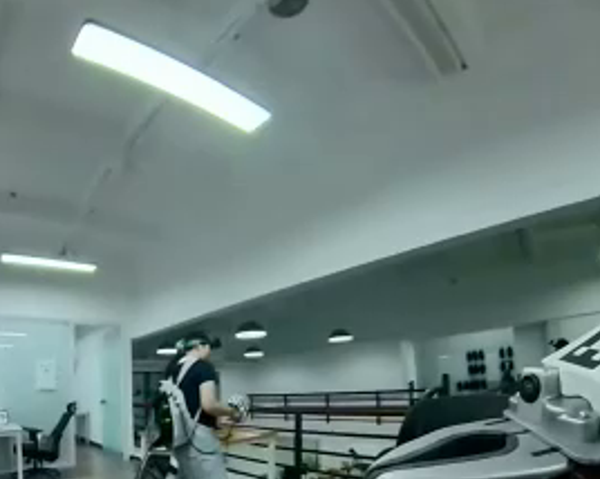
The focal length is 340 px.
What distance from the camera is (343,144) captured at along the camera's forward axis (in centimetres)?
317.2

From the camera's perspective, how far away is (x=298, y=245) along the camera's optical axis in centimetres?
328.6

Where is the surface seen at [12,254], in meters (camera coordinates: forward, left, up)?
(2.944, 3.123, 0.055)

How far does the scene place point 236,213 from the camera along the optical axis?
12.486 ft

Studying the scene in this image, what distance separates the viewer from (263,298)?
3490 mm

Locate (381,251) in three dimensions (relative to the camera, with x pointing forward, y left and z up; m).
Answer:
(2.831, -0.625, -0.082)

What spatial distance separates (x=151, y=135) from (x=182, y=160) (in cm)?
47.6

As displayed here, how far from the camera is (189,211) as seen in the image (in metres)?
4.278

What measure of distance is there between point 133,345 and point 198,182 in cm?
269.1

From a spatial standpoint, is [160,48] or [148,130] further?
[148,130]

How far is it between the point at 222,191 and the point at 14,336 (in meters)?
3.416

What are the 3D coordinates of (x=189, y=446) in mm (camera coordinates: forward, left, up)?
(1696, 584, -1219)

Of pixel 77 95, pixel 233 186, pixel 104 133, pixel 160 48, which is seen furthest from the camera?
pixel 233 186

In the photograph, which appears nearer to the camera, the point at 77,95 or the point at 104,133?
the point at 77,95

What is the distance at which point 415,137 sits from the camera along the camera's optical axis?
2829 mm

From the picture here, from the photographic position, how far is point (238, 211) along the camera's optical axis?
378.9 cm

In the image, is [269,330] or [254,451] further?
[269,330]

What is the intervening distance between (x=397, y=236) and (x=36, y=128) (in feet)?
10.762

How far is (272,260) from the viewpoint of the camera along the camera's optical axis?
11.247 ft

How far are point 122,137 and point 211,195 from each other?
1.250m

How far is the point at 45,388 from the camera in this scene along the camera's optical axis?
3.353m

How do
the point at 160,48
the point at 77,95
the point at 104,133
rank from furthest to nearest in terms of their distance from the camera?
the point at 104,133
the point at 77,95
the point at 160,48

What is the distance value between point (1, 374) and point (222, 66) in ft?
14.462
